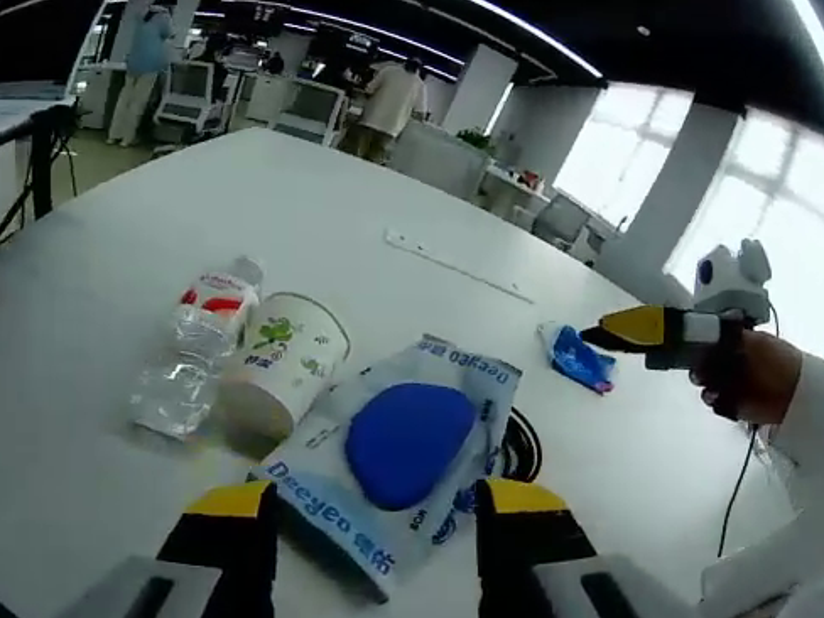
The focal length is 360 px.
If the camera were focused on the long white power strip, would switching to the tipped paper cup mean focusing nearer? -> Yes
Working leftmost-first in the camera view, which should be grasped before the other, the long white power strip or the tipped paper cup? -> The tipped paper cup
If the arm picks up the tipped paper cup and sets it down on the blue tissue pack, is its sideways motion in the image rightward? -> Yes
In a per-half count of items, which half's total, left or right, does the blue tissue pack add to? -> Right
